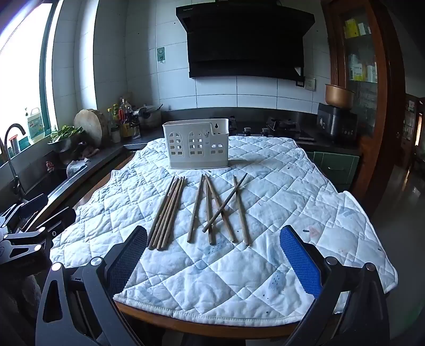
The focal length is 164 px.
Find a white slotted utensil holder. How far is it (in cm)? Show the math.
Pixel: (196, 144)
Edge pixels: (166, 146), (228, 142)
Size in pixels = √((228 − 166)² + (146 − 142)²) = 62 px
Physical size ≈ 18.8 cm
Distance from the camera = focal length × physical size ÷ size in pixels = 164 × 18.8 ÷ 62 = 49.7 cm
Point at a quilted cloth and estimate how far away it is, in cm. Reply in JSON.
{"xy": [279, 213], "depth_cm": 31.9}
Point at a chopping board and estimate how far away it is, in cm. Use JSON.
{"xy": [89, 125], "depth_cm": 80.2}
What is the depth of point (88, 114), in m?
0.763
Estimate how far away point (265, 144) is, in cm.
67.8
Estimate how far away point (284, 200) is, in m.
0.352
